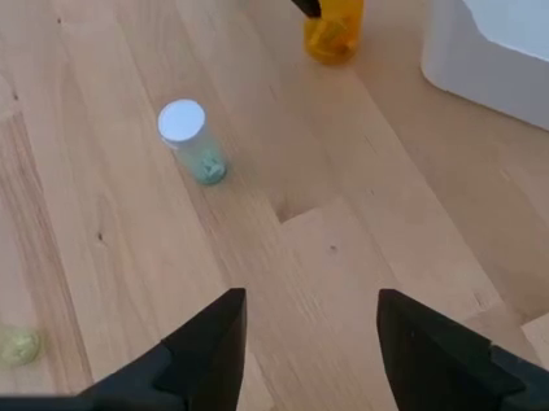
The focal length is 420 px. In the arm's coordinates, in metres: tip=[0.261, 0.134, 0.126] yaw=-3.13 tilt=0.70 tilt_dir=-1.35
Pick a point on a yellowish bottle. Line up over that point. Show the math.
Yellowish bottle: at (334, 26)
Spot straight below the gripper: (338, 343)
Offset right in the picture ≈ 0.007 m
Offset up in the picture ≈ 0.192 m
Picture right, in the arm's axes = (cos(yaw), sin(yaw)) = (cos(-3.13), sin(-3.13)) = (-1.000, -0.012)
Picture up, in the arm's axes = (-sin(yaw), cos(yaw)) = (0.012, -1.000)
Move = offset right × picture right + offset up × picture up = 0.007 × (-1.000, -0.012) + 0.192 × (0.012, -1.000) = (-0.005, -0.192) m
New position = tip + move = (0.261, 0.134) + (-0.005, -0.192) = (0.256, -0.058) m
Distance to move = √((-0.005)² + (-0.192)²) = 0.192 m
Lined up before moving (within 0.02 m)? 0.192 ≥ 0.02, so no
